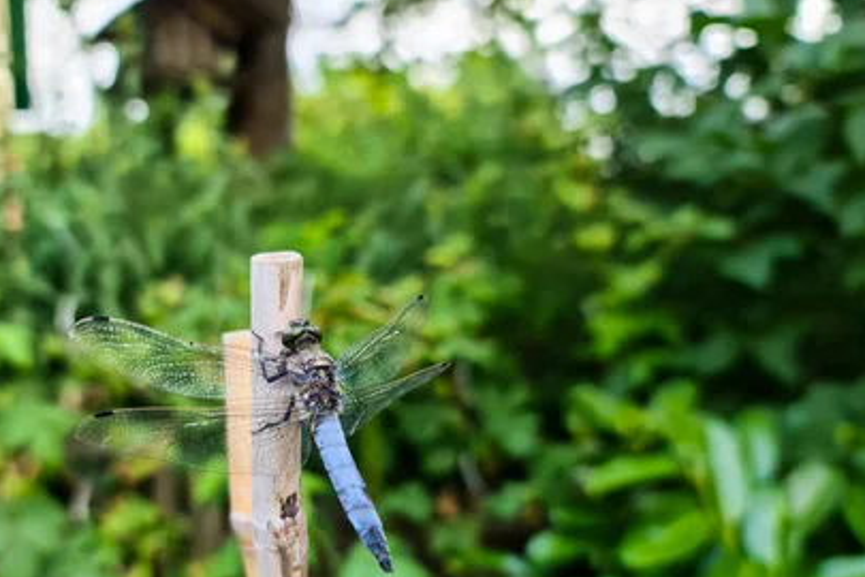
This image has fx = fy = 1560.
The distance from the camera to the green leaf at pixel column 727, row 471 is 1.073 metres.
Checking the spot at pixel column 133, row 54 against the spot at pixel column 154, row 535, the one with less depth is the spot at pixel column 154, row 535.
The depth of the spot at pixel column 441, row 454 is 1.180 metres.
